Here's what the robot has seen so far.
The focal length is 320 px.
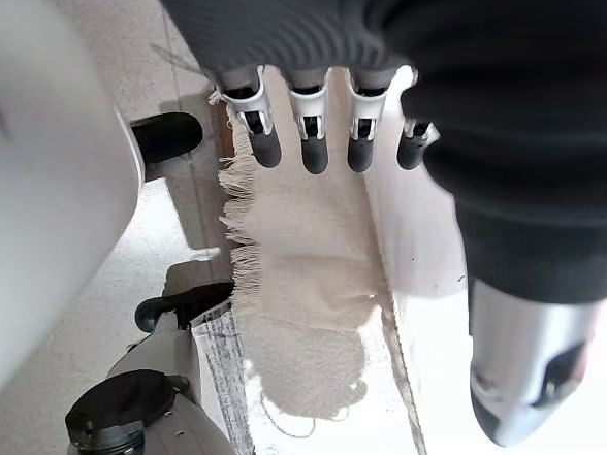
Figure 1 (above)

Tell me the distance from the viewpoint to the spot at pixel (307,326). approximately 38.3 centimeters
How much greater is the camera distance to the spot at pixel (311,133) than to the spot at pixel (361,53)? approximately 10.7 centimeters
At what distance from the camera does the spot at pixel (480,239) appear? approximately 6.9 centimeters
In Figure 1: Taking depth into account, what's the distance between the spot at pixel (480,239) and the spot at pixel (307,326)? approximately 33.7 centimeters
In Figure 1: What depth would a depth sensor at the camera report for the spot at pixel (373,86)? approximately 14.1 centimeters
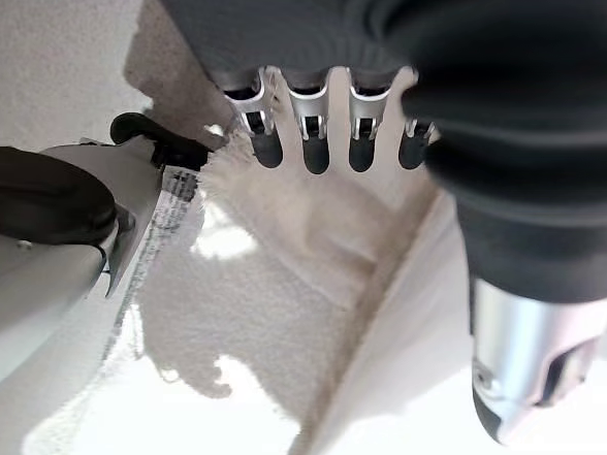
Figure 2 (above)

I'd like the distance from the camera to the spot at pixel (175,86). approximately 56.5 centimeters
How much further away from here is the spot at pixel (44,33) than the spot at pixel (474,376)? approximately 48.7 centimeters
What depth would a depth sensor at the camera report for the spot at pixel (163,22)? approximately 55.4 centimeters
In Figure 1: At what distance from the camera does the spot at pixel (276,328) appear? approximately 39.9 centimeters
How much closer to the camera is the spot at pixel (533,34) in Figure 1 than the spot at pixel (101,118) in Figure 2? 54.5 centimeters
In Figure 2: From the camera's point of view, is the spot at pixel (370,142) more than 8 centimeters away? yep
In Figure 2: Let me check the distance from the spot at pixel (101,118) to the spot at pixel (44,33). approximately 15.8 centimeters
